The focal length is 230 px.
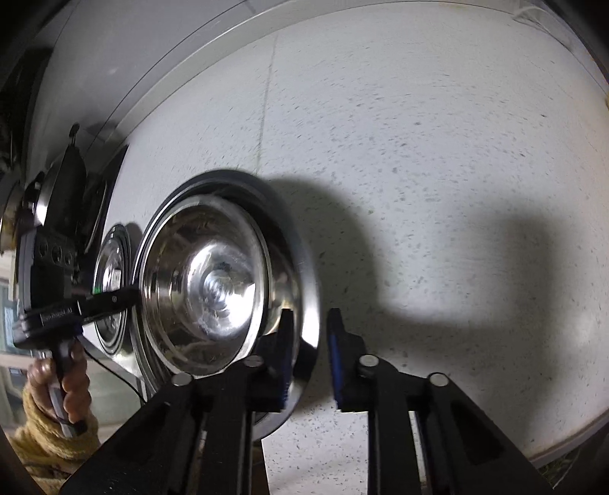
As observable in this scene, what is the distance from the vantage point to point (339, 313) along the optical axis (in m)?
0.111

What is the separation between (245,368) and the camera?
0.244 ft

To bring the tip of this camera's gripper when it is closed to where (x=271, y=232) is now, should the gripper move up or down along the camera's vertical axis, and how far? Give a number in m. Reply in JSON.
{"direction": "up", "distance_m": 0.050}

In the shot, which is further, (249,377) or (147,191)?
(147,191)

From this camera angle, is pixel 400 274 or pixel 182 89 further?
pixel 182 89

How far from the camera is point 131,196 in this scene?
287 mm

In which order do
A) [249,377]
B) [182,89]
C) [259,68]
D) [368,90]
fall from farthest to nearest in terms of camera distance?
[182,89]
[259,68]
[368,90]
[249,377]

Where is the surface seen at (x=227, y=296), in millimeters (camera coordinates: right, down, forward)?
(-54, 27, 156)

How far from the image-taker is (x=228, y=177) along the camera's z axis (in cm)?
14.1

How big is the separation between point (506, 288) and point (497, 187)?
2.43 inches

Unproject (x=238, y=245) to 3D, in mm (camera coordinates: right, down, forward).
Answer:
(-44, -8, 153)

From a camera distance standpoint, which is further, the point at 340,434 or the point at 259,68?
the point at 259,68

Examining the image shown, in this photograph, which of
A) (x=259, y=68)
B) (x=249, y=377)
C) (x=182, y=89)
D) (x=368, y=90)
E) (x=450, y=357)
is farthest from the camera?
(x=182, y=89)

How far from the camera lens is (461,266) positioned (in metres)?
0.109

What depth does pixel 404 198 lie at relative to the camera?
12.9cm

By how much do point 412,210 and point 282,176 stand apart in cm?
9.5

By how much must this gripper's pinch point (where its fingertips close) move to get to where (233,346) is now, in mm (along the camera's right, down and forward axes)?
(-48, 22, 13)

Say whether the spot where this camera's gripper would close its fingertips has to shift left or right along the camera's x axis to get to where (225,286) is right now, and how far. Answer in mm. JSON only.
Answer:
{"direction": "left", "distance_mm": 57}

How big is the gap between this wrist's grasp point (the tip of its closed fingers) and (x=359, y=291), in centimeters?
3.4

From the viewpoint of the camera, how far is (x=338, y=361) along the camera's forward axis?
0.081 m

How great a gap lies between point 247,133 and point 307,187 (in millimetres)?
96

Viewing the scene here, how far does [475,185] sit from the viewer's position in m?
0.111

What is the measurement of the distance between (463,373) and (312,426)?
9.8 cm

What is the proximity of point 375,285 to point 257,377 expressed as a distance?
0.082 metres

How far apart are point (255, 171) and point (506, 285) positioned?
19.4 centimetres

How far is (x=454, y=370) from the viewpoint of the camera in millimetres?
98

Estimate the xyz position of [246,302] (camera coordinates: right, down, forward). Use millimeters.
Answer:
(-39, 29, 150)
